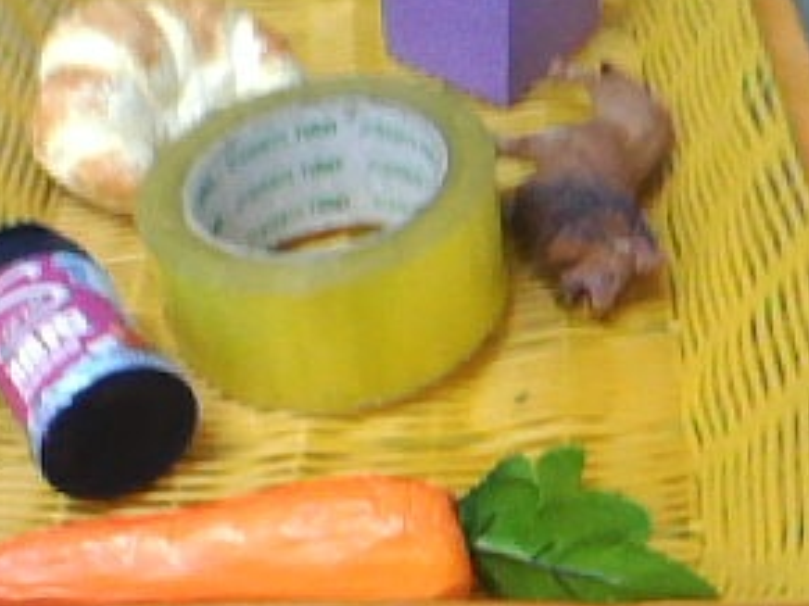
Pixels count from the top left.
Input: If the arm must stay on the far side of the croissant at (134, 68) from the carrot, which side of the croissant should it be on, right or left?
Output: left
Input: Which side of the croissant is the carrot on, left or right?
Output: right
Input: Suppose I mirror this picture across its vertical axis. Would the green leaf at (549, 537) then appear on the left or right?
Output: left
Input: Does a push to the left in the image carry the green leaf toward or away from the tape?
Output: toward
